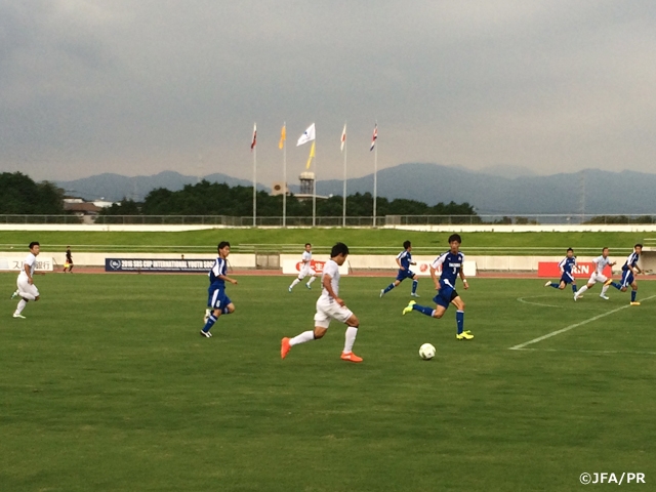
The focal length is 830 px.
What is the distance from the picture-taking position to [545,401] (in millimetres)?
10961

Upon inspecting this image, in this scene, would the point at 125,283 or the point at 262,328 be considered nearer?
the point at 262,328

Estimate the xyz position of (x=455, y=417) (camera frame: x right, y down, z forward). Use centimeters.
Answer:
(152, 205, 991)

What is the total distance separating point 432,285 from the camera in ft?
148

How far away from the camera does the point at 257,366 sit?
14094 millimetres

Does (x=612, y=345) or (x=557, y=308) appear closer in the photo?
(x=612, y=345)

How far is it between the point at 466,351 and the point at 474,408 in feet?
19.1

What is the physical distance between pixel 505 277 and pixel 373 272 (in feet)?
33.5

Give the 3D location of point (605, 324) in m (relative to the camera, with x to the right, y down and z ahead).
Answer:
(7.37, 2.08, 22.05)

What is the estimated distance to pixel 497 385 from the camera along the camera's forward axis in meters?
12.2

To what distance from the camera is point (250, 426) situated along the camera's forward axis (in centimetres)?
944

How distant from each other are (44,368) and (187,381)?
2.93 meters

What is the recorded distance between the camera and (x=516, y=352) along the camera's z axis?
16094mm

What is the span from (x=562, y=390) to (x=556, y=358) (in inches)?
137

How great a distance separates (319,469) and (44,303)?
23470 millimetres

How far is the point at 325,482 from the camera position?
24.0 feet

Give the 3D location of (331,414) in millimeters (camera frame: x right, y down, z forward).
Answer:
(44, 2054, 10102)

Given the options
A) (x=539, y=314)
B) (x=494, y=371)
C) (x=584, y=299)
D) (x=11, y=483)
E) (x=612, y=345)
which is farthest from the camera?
(x=584, y=299)

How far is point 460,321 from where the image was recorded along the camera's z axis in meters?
18.3

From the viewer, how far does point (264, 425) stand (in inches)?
374

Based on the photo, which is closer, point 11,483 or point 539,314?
point 11,483

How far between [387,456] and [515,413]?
261cm

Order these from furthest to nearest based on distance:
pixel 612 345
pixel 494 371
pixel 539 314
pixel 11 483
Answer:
pixel 539 314
pixel 612 345
pixel 494 371
pixel 11 483
